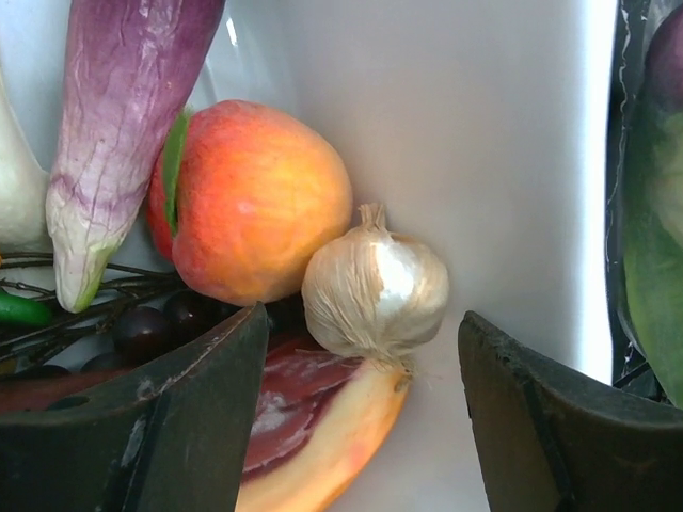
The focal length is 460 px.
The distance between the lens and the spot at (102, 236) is 0.15 metres.
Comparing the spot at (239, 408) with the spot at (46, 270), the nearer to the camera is the spot at (239, 408).
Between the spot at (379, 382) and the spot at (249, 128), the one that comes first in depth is the spot at (249, 128).
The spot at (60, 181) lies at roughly 0.15 metres from the camera.
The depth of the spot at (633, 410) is 0.07 metres.
